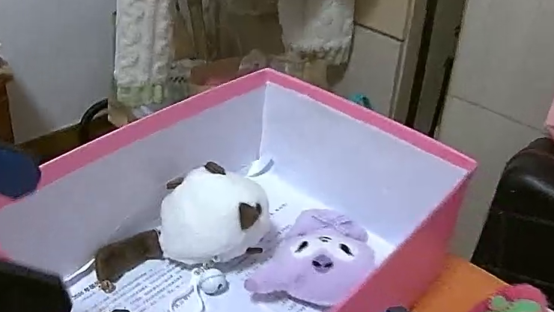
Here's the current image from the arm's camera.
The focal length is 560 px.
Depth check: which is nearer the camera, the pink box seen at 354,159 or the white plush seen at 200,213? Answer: the white plush
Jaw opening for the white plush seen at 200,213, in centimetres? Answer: approximately 7.9cm
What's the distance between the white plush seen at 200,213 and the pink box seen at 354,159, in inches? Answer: approximately 5.5in
